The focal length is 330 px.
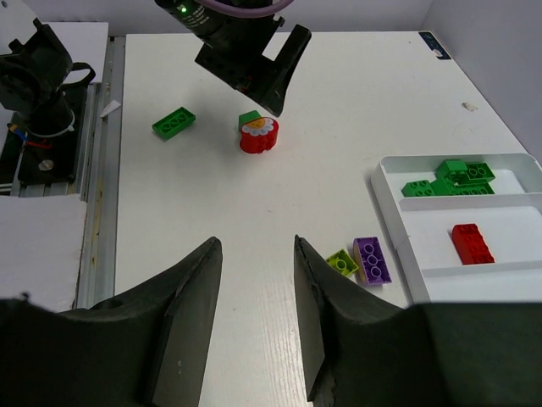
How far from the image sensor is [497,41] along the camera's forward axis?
0.634m

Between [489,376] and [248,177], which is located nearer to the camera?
[489,376]

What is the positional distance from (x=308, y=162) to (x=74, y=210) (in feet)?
1.115

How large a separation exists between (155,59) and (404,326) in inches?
27.55

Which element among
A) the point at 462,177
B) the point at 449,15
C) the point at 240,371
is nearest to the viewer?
the point at 240,371

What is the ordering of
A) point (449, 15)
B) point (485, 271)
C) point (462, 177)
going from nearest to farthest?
point (485, 271), point (462, 177), point (449, 15)

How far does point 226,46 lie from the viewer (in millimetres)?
359

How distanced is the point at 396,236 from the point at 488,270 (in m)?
0.130

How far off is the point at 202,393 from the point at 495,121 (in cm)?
68.6

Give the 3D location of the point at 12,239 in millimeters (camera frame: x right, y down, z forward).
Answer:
(-318, 38, 403)

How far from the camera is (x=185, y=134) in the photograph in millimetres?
531

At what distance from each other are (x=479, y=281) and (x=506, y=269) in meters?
0.047

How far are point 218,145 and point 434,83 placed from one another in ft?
1.568

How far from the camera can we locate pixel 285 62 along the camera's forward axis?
37.7 cm

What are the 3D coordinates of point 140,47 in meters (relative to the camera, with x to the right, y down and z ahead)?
(-0.257, -0.316, 0.644)

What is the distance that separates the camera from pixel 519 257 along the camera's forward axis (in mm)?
468

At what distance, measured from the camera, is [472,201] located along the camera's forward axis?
48.9cm

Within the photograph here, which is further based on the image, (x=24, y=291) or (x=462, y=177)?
(x=462, y=177)

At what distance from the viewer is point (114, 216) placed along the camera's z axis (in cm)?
44.2

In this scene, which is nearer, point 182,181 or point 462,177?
point 182,181

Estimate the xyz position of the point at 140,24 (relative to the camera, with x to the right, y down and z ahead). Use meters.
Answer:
(-0.275, -0.386, 0.689)

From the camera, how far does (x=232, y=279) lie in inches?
16.12

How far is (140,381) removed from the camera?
0.210 feet
